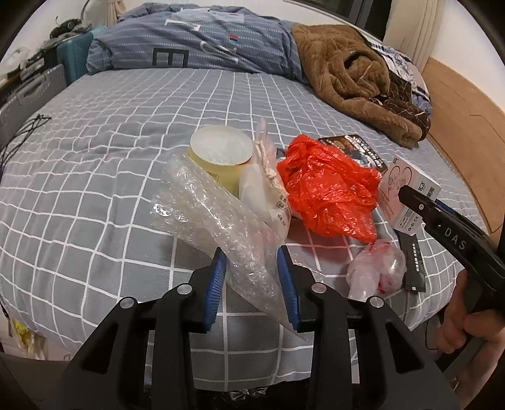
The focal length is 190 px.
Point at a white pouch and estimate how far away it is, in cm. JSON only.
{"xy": [262, 191], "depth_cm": 16.0}
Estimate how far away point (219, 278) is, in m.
0.09
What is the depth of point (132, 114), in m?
0.30
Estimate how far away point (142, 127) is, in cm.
27.9
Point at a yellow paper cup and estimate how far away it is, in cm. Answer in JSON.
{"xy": [221, 150], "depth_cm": 17.8}
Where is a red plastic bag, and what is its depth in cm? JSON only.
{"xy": [334, 192], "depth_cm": 17.0}
